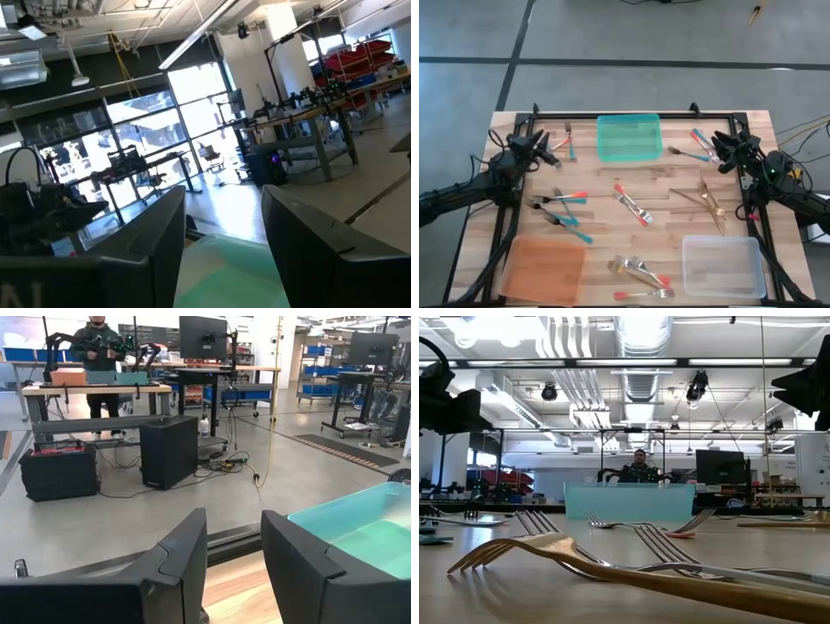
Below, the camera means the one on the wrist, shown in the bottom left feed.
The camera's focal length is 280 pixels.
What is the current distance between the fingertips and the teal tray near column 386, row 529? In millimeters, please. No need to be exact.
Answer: 426 mm.
